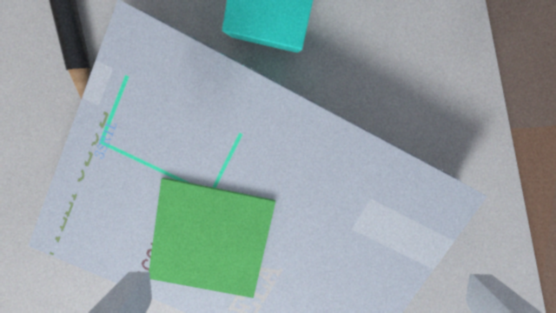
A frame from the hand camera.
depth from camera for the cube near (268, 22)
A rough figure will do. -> 13cm
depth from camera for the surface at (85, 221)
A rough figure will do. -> 16cm
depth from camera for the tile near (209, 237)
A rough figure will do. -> 16cm
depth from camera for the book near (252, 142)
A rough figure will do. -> 15cm
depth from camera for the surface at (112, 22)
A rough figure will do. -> 14cm
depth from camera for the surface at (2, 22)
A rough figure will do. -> 16cm
